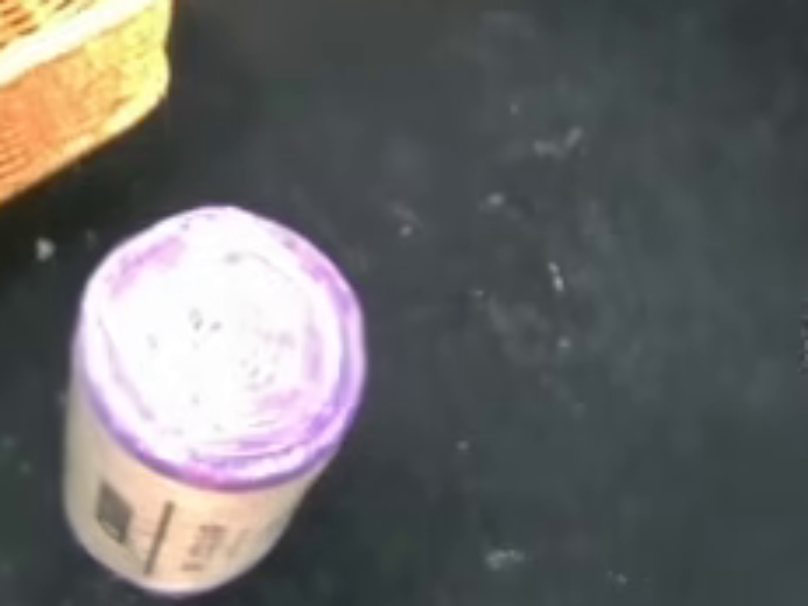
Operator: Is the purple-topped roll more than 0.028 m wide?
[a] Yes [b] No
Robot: [a] Yes
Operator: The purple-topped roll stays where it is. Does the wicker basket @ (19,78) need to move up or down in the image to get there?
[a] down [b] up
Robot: [a] down
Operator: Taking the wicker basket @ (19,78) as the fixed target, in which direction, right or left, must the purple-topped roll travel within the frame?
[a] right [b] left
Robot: [b] left
